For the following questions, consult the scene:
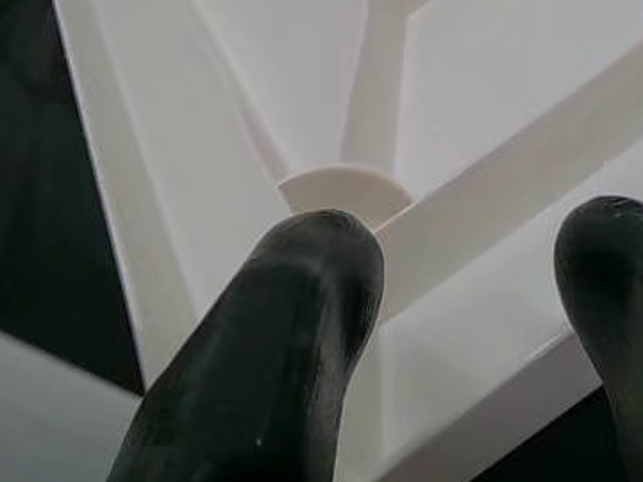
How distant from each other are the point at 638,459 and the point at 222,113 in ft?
0.501

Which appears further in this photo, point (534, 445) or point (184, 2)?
point (184, 2)

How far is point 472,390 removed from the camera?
0.120 m

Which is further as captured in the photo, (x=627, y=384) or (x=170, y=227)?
(x=170, y=227)

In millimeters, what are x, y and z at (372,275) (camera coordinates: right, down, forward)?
(7, 5, 98)

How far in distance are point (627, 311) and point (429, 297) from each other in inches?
2.52

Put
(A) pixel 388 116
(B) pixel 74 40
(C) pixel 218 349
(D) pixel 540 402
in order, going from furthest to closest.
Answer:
(B) pixel 74 40, (A) pixel 388 116, (D) pixel 540 402, (C) pixel 218 349

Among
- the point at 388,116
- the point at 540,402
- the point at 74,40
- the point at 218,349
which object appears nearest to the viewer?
the point at 218,349

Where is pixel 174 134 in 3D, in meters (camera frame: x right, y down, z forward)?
(-0.040, -0.030, 0.207)

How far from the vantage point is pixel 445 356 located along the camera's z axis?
12.8cm

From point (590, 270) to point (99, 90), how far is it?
7.00 inches

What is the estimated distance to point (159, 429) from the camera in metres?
0.064

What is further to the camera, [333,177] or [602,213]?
[333,177]

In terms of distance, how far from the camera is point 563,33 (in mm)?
171

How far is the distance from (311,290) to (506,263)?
71 millimetres

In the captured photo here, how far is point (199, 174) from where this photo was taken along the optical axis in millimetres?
191

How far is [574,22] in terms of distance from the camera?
0.171m

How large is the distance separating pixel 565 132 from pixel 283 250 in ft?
0.246

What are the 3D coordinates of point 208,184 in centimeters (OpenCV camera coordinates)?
(-2.8, -1.4, 18.7)

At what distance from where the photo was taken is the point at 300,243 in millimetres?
84

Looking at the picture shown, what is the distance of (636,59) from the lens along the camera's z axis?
0.130 metres

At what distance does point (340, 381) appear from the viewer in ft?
0.272

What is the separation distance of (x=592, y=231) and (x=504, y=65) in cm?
9.8
